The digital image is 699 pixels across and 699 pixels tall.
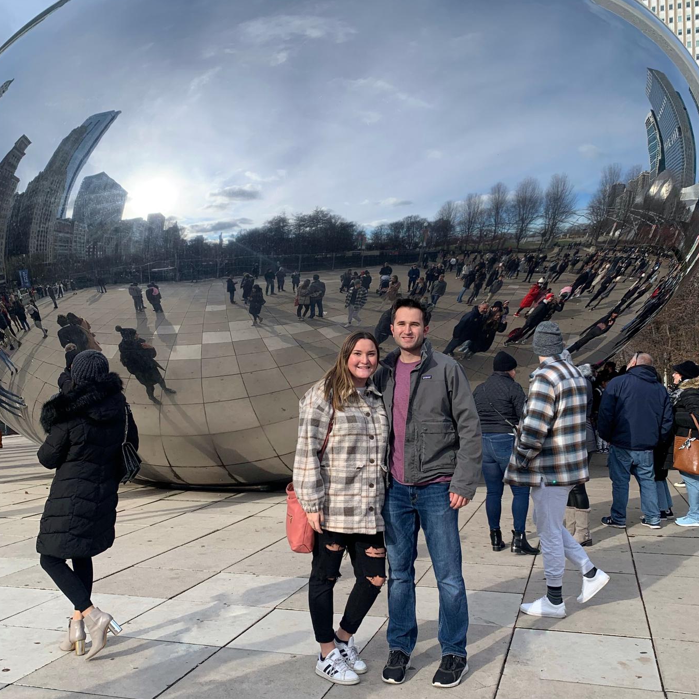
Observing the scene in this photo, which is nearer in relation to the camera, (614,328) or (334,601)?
(334,601)

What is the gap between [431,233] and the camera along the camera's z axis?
18.7 feet

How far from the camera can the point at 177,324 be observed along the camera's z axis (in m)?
5.93

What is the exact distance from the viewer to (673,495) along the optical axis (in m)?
8.80

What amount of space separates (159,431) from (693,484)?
4.71 meters

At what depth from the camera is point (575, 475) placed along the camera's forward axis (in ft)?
15.1

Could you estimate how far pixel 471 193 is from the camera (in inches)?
226

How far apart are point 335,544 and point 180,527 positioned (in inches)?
137

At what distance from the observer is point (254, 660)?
3.88 metres

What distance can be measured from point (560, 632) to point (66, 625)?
8.98 feet

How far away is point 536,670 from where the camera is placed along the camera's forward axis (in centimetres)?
371

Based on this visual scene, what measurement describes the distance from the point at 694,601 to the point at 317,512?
8.70ft

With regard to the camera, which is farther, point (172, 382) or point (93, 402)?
point (172, 382)

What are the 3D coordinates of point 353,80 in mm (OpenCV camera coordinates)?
(32, -1936, 5659)

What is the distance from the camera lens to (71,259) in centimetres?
597

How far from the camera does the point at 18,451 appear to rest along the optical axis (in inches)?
574

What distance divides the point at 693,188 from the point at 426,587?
4.18 meters

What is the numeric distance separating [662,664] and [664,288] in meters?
4.24

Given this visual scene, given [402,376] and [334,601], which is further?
[334,601]

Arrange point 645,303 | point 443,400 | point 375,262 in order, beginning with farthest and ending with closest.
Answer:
point 645,303 > point 375,262 > point 443,400

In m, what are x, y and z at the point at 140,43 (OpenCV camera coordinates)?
(-1.58, -2.31, 5.97)

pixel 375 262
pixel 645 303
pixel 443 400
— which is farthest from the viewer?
pixel 645 303

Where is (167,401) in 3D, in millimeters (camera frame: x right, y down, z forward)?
(-1460, 418, 6349)
